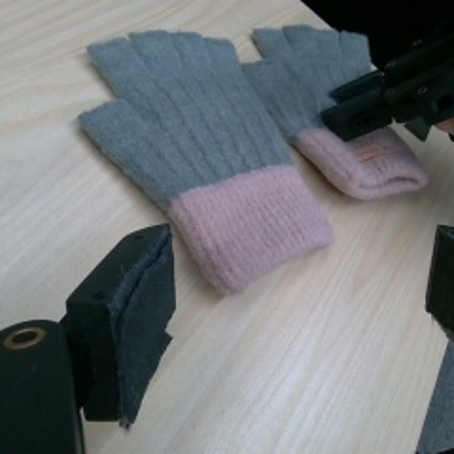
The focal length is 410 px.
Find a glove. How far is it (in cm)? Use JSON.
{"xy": [188, 135], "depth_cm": 21.5}
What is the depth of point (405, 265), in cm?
25.6
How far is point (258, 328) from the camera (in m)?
0.196
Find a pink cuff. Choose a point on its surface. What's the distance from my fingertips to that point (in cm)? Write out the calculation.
Where the fingertips would meet: at (302, 254), depth ≈ 11.4 cm
Pink cuff: at (250, 222), depth ≈ 20.0 cm
Forward = object depth - fingertip depth = 20.0 - 11.4 = 8.6 cm
Right of the fingertips ≈ -1.8 cm
Down from the fingertips ≈ -1.0 cm
Distance = sqrt(forward^2 + right^2 + down^2) = sqrt(8.6^2 + (-1.8)^2 + (-1.0)^2) = 8.8 cm
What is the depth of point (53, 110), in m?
0.201
